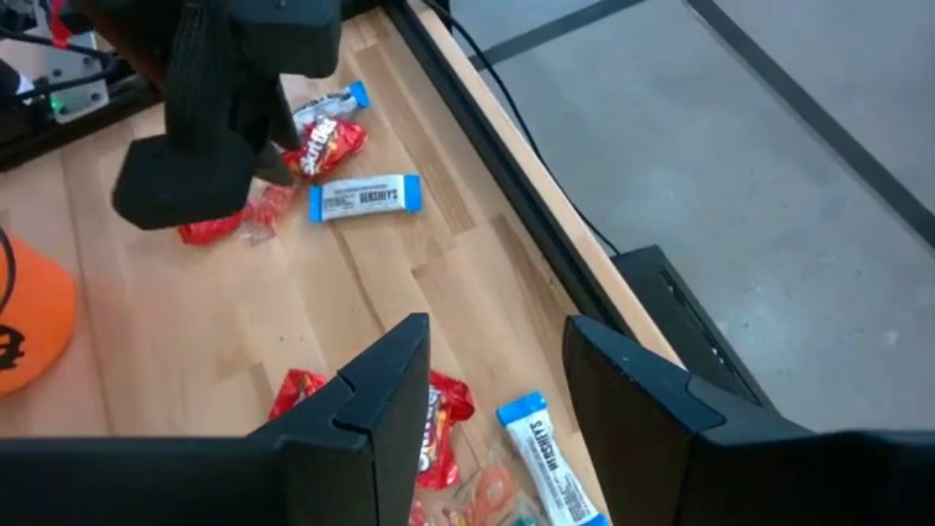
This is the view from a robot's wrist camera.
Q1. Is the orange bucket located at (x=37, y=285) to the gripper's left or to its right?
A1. left

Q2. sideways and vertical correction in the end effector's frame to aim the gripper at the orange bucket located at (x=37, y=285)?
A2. left by 0.316 metres and down by 0.080 metres

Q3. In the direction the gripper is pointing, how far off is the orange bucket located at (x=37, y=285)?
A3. ~0.212 metres

